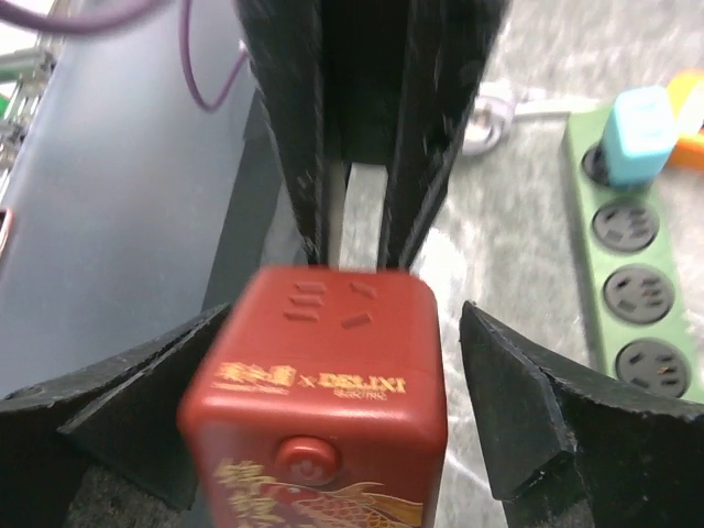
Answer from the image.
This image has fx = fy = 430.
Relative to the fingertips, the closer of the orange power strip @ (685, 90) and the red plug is the red plug.
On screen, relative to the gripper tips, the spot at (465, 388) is lower.
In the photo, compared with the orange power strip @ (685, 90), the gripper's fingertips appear lower.
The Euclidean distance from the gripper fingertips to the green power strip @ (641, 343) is 0.20 m.
